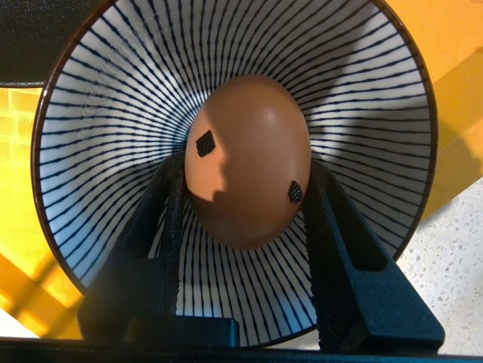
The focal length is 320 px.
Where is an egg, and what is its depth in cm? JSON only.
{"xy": [248, 161], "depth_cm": 8.8}
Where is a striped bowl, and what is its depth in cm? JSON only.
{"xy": [101, 152], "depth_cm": 10.6}
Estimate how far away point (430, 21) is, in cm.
14.4
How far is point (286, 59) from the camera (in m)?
0.115
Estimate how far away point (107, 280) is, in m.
0.073
